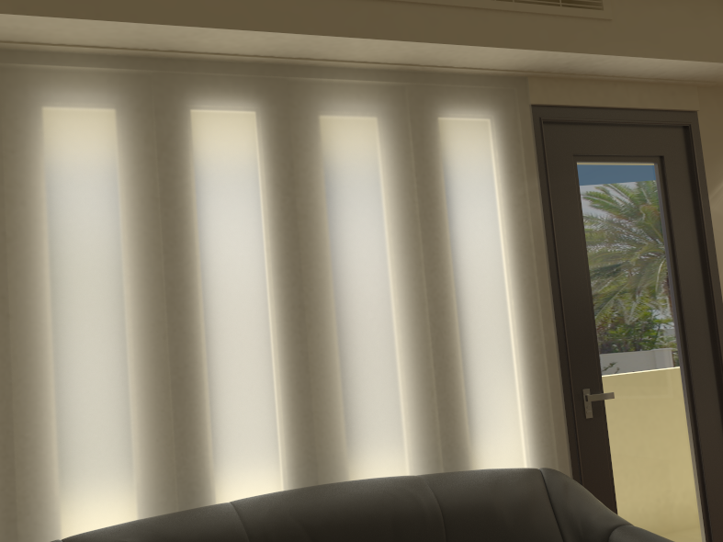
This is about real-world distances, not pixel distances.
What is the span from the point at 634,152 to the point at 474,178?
95cm

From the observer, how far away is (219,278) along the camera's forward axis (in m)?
3.11

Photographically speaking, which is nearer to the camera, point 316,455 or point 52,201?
point 52,201

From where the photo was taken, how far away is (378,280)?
338 cm

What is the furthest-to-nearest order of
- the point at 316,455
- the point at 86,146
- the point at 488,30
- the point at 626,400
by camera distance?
the point at 626,400, the point at 488,30, the point at 316,455, the point at 86,146

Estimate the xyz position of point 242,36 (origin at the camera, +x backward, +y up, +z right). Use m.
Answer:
(-3.03, 0.88, -0.45)

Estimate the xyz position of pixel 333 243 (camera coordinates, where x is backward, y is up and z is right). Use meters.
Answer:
(-3.31, 0.11, -0.11)

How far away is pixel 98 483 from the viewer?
284cm

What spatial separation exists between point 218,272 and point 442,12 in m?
1.39

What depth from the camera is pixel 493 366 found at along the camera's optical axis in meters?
3.54

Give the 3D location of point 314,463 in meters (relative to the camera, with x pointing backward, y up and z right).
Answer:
(-3.17, -0.75, -0.18)

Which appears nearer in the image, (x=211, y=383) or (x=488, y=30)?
(x=211, y=383)

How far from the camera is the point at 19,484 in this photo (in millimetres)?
2740

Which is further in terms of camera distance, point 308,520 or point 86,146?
point 86,146

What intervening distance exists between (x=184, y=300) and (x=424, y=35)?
4.67ft

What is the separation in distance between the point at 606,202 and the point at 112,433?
2.52 meters

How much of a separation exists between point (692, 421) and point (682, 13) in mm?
1922

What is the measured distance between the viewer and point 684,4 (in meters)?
3.86

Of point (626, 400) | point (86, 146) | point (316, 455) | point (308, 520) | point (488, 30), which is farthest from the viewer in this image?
point (626, 400)

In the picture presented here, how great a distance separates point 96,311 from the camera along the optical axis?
2909 millimetres

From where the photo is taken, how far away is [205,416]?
3021 millimetres

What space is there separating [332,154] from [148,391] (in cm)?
121

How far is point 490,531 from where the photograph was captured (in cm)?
296
